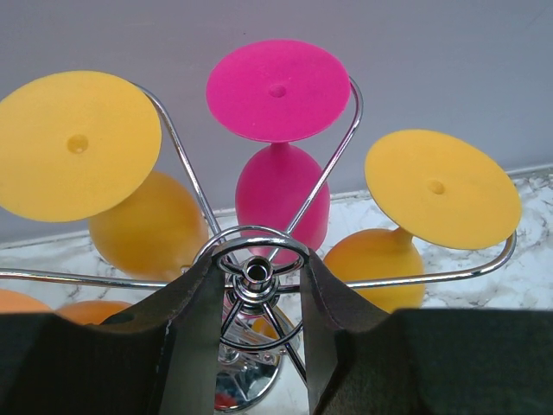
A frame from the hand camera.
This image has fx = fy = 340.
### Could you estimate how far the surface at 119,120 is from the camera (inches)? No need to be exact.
About 6 in.

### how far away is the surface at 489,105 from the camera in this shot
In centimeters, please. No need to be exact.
About 43 cm.

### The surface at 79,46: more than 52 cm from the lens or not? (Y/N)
N.

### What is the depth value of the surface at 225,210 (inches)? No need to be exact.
About 20 in.

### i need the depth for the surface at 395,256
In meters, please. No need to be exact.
About 0.21 m.

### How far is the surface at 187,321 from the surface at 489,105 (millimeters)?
About 478 mm.

